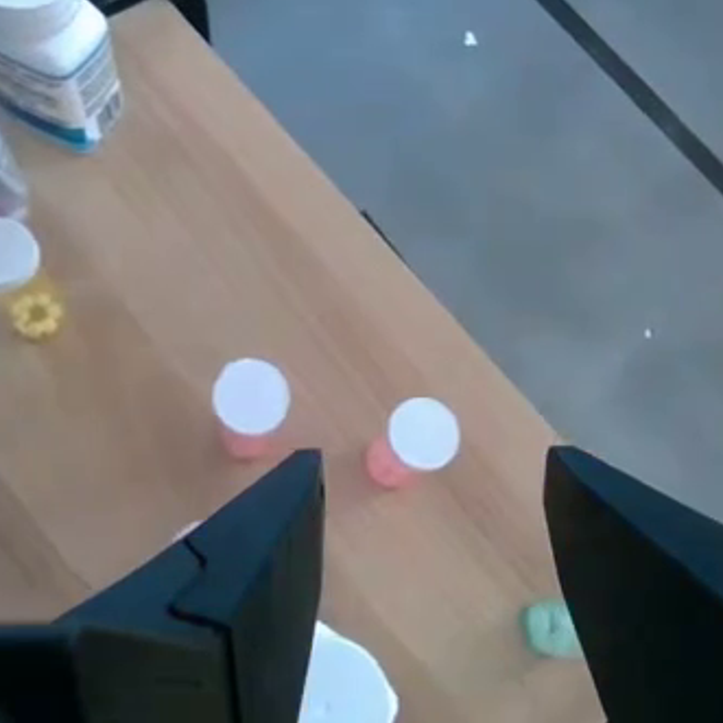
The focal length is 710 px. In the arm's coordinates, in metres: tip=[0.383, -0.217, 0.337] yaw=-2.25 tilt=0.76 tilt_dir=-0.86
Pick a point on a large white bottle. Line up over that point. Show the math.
Large white bottle: pixel (42, 49)
Going straight down, the gripper lands at: (322, 579)
Error right in the picture ≈ -0.123 m
Error up in the picture ≈ 0.190 m
Picture right, in the arm's axes = (cos(yaw), sin(yaw)) = (cos(-2.25), sin(-2.25)) = (-0.628, -0.778)
Picture up, in the arm's axes = (-sin(yaw), cos(yaw)) = (0.778, -0.628)
Move = error right × picture right + error up × picture up = -0.123 × (-0.628, -0.778) + 0.190 × (0.778, -0.628) = (0.225, -0.024) m
New position = tip + move = (0.383, -0.217) + (0.225, -0.024) = (0.608, -0.241) m
Distance to move = √(0.225² + (-0.024)²) = 0.226 m
Lined up before the move (within 0.02 m)? 0.226 ≥ 0.02, so no
